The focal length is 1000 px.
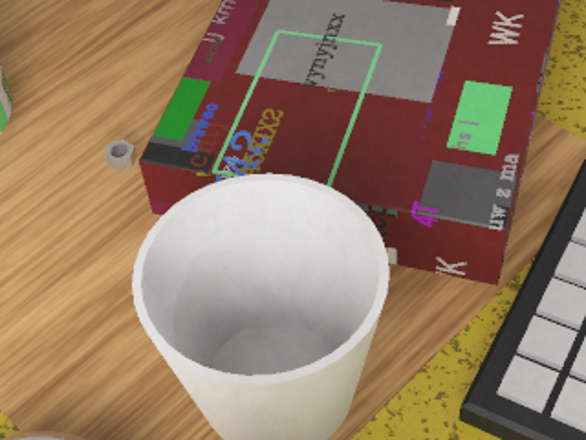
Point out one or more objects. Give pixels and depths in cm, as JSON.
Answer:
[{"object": "cup", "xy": [264, 305], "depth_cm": 39.5}]

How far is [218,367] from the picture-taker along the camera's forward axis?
390 millimetres

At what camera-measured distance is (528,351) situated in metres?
0.373

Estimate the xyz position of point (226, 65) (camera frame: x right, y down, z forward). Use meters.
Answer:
(-0.030, -0.070, 0.449)

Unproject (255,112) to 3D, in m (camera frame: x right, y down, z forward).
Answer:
(-0.016, -0.046, 0.429)

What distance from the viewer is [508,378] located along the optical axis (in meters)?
0.367

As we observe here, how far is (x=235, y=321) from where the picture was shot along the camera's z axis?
1.296 feet

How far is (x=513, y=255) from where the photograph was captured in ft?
1.380

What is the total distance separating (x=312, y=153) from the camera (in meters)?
0.412

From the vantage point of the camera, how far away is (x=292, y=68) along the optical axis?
17.49 inches

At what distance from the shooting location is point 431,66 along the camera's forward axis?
0.439 meters
